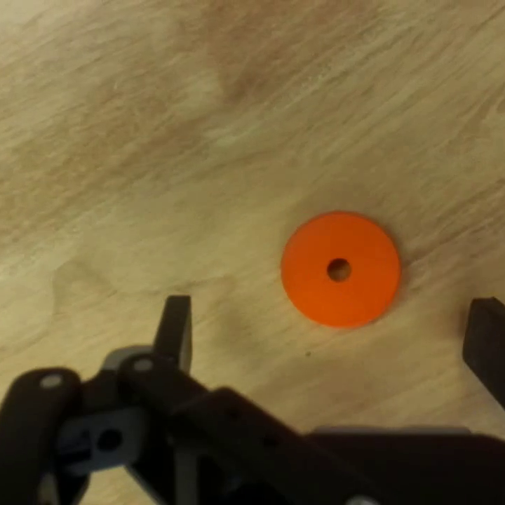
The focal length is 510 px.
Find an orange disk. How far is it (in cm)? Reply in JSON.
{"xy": [339, 254], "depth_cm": 16.1}
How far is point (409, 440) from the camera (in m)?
0.094
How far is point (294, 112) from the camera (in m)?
0.169
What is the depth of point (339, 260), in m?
0.165
